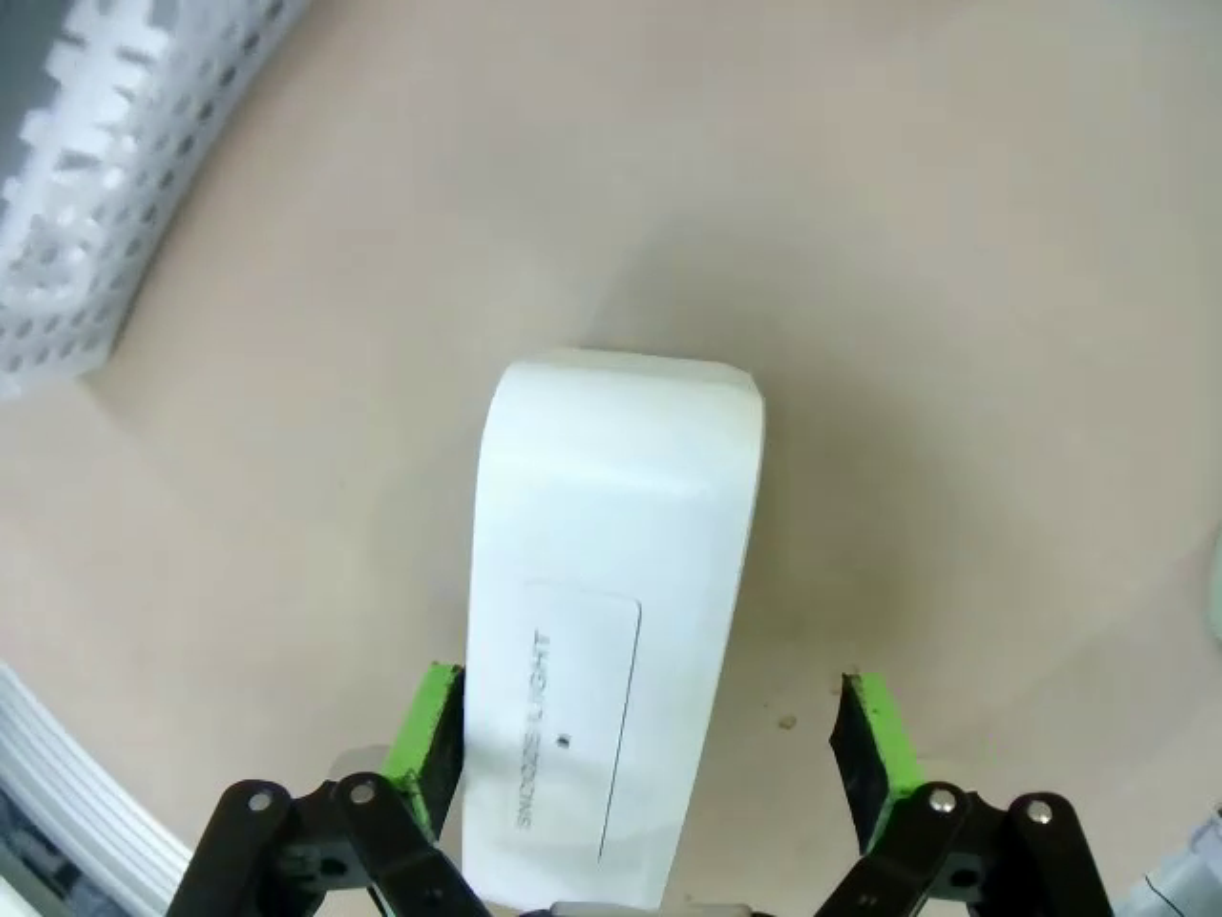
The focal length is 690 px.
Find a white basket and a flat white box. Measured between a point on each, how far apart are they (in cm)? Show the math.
White basket: at (96, 172), depth: about 13.1 cm
Flat white box: at (611, 572), depth: about 12.0 cm
Offset in the image plane: about 16.4 cm
Depth offset = 13.1 - 12.0 = 1.1 cm
Straight-line distance = sqrt(offset in the image plane^2 + depth offset^2) = sqrt(16.4^2 + 1.1^2) = 16.4 cm
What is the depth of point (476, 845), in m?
0.14
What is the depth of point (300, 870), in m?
0.09
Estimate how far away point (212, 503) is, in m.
0.20
